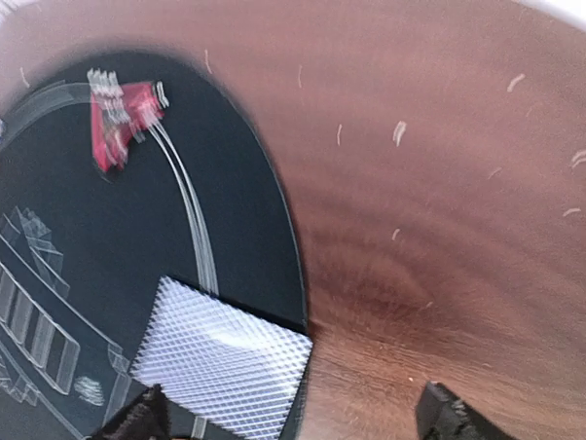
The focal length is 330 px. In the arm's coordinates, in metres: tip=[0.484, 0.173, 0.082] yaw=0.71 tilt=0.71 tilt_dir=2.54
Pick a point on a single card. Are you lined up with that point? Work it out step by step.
Single card: at (222, 358)
Spot straight below the gripper: (323, 375)
Gap right in the image ~ -0.051 m
Gap up in the image ~ 0.007 m
Image right, in the arm's axes = (cos(yaw), sin(yaw)) = (cos(0.71), sin(0.71)) = (0.758, 0.652)
Image up, in the arm's axes = (-sin(yaw), cos(yaw)) = (-0.652, 0.758)
Move = gap right * image right + gap up * image up = -0.051 * (0.758, 0.652) + 0.007 * (-0.652, 0.758) = (-0.043, -0.028) m
Target = tip + move = (0.484, 0.173) + (-0.043, -0.028) = (0.441, 0.145) m
Distance to move = sqrt((-0.043)**2 + (-0.028)**2) = 0.051 m
Lined up (within 0.02 m)? 0.051 >= 0.02, so no
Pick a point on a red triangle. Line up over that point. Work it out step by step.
Red triangle: at (120, 112)
Spot straight below the gripper: (323, 375)
Gap right in the image ~ -0.131 m
Gap up in the image ~ 0.163 m
Image right, in the arm's axes = (cos(yaw), sin(yaw)) = (cos(0.71), sin(0.71)) = (0.758, 0.652)
Image up, in the arm's axes = (-sin(yaw), cos(yaw)) = (-0.652, 0.758)
Move = gap right * image right + gap up * image up = -0.131 * (0.758, 0.652) + 0.163 * (-0.652, 0.758) = (-0.206, 0.038) m
Target = tip + move = (0.484, 0.173) + (-0.206, 0.038) = (0.278, 0.211) m
Distance to move = sqrt((-0.206)**2 + 0.038**2) = 0.209 m
Already lined up (within 0.02 m)? 0.209 >= 0.02, so no
